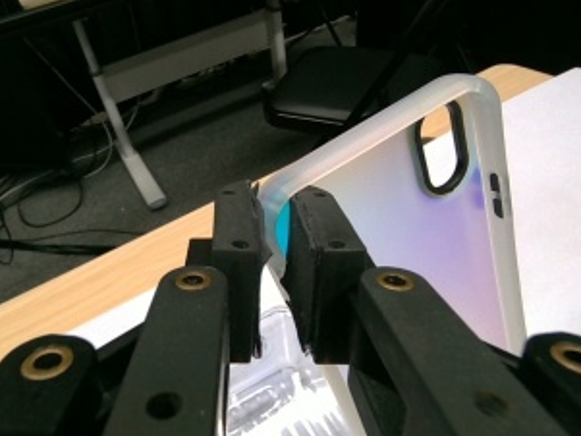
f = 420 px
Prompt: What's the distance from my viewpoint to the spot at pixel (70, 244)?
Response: 1341 mm.

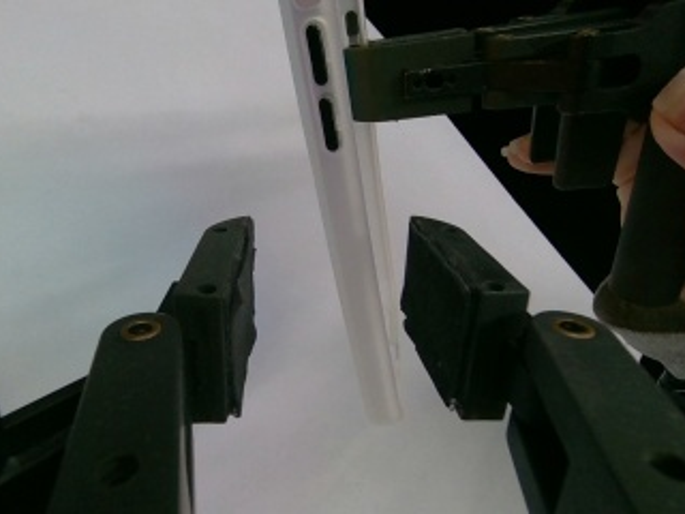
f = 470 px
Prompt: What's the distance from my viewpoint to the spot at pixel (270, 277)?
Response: 265 mm.

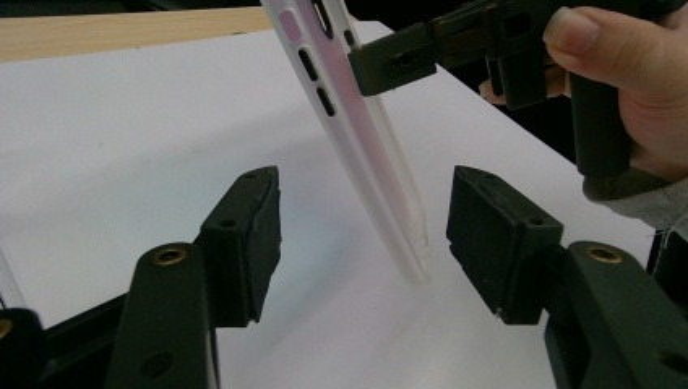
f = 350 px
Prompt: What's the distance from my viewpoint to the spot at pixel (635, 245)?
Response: 414 mm.

